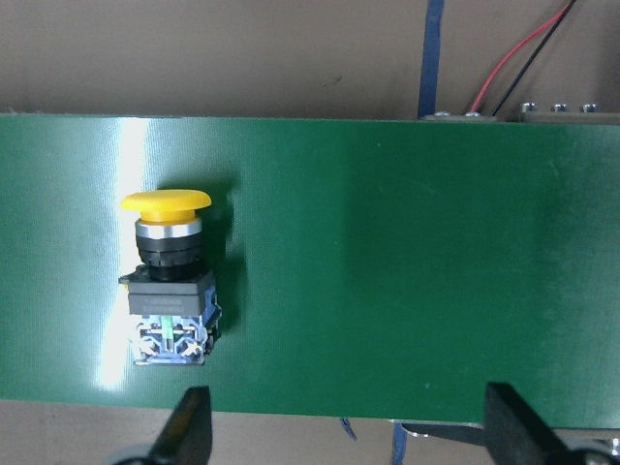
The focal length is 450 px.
> In this image, how far are the gripper's fingertips from the yellow button (centimeters)? Roughly is fine. Say it as you would aloud.
eleven centimetres
